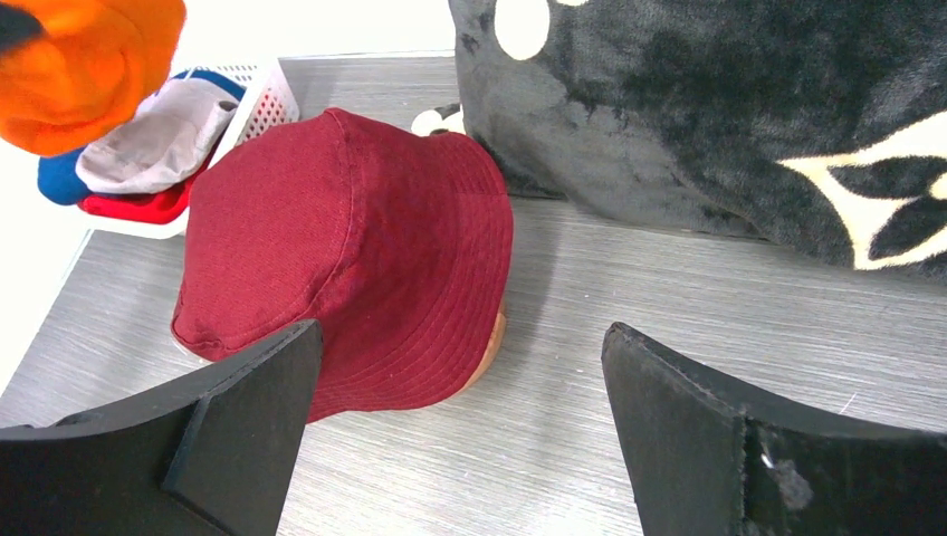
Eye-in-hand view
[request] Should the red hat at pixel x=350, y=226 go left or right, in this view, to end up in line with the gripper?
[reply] Right
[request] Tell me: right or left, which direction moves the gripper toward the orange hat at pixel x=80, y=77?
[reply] Left
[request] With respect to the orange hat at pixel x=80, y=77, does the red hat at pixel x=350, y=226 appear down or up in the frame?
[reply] Down
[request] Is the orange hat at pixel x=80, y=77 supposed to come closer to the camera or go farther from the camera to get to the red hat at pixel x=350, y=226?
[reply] Closer
